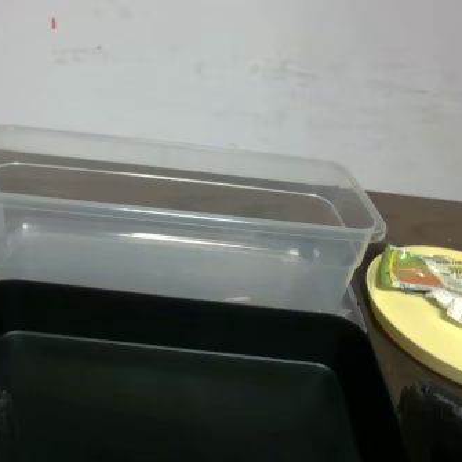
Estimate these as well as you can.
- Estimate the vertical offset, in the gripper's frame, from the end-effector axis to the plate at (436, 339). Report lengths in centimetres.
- Down: 15.6 centimetres
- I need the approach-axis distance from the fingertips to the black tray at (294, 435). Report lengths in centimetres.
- 12.8 centimetres
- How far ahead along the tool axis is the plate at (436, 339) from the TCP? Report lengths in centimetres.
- 22.5 centimetres
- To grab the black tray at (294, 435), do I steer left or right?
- Right
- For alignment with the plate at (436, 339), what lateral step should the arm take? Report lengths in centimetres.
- Right: 19.0 centimetres
